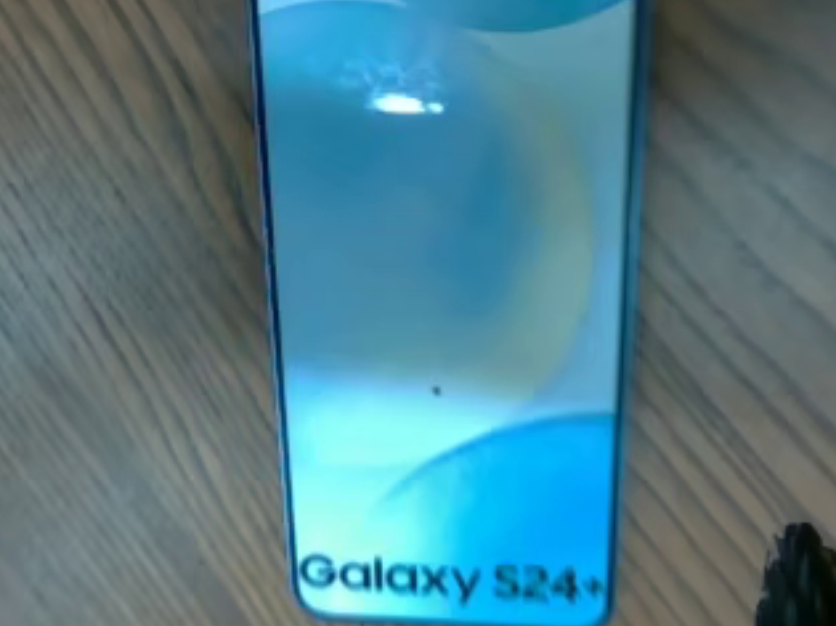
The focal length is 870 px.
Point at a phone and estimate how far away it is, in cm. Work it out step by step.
Pixel: (449, 17)
Opposite edges: (269, 267), (632, 267)
Apparent size = 632 − 269 = 363 px
True size ≈ 7.5 cm
Depth = focal length × true size / apparent size = 870 × 7.5 / 363 = 18.0 cm
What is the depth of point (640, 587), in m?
0.20
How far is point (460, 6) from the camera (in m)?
0.16
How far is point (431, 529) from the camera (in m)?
0.20
